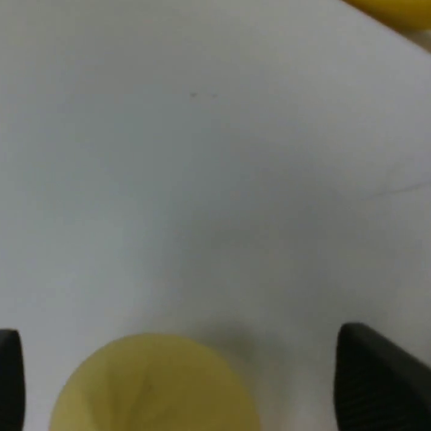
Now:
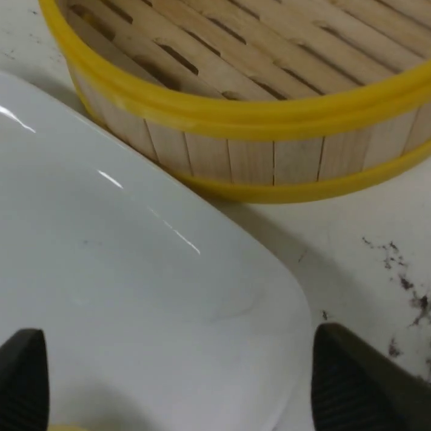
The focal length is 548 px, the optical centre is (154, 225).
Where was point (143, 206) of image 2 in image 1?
[279, 41]
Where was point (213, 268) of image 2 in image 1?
[382, 122]
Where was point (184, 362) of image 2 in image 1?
[335, 251]
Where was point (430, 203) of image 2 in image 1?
out of view
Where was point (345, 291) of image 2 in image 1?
out of view
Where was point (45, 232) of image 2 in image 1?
[147, 86]
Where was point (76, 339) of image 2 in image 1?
[187, 219]
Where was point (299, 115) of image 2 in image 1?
out of view
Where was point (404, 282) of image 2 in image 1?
out of view
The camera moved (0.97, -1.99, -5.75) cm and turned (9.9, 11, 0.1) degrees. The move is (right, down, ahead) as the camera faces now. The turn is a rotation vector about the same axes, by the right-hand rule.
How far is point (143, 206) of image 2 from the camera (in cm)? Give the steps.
In image 1: (279, 41)
Lens distortion: small
With the camera's turn undone = (279, 41) rotated by (-9.9, -11, -0.1) degrees = (168, 145)
Parallax in y = 145 − 206 = -61 px
Pixels from centre = 145 − 225 = -80 px
Depth = (focal length × move down − pixels from centre × move ahead) ÷ parallax = (548 × (-1.99) − (-80) × (-5.75)) ÷ (-61) = (-1090.52 − 460) ÷ (-61) = -1550.52 ÷ (-61) = 25.4 cm
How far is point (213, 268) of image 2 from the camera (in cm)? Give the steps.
In image 1: (382, 122)
Lens distortion: small
With the camera's turn undone = (382, 122) rotated by (-9.9, -11, -0.1) degrees = (263, 221)
Parallax in x = 263 − 213 = 50 px
Pixels from centre = 263 − 154 = 109 px
Depth = (focal length × move right − pixels from centre × move ahead) ÷ parallax = (548 × 0.97 − 109 × (-5.75)) ÷ 50 = (531.56 − (-626.75)) ÷ 50 = 1158.31 ÷ 50 = 23.2 cm
